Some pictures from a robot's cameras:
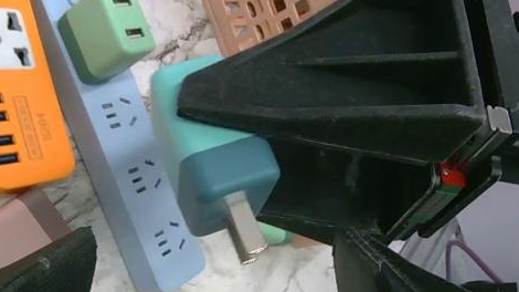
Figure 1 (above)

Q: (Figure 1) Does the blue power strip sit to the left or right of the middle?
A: left
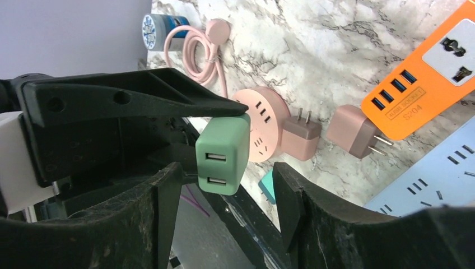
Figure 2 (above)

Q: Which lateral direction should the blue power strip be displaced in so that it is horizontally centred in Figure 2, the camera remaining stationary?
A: left
